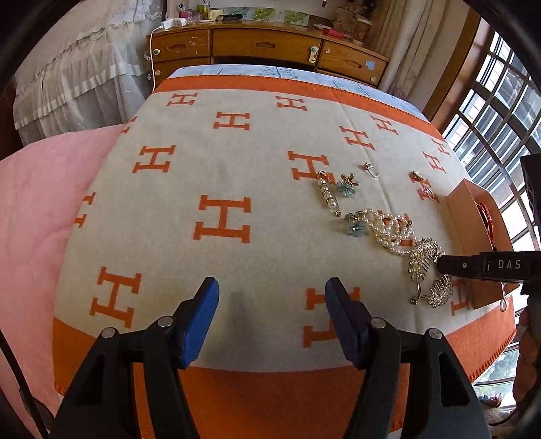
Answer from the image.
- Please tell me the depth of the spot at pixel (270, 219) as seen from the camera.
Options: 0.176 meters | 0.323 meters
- 0.176 meters
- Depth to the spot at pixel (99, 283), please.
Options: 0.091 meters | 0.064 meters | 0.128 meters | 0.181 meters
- 0.128 meters
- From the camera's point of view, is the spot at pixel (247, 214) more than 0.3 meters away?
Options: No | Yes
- No
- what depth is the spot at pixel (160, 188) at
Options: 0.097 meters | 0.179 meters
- 0.179 meters
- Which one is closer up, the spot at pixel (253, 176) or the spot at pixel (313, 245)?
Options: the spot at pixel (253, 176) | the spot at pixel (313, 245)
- the spot at pixel (313, 245)
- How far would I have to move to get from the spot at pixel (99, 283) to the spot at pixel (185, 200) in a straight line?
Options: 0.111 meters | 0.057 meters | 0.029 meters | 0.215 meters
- 0.111 meters
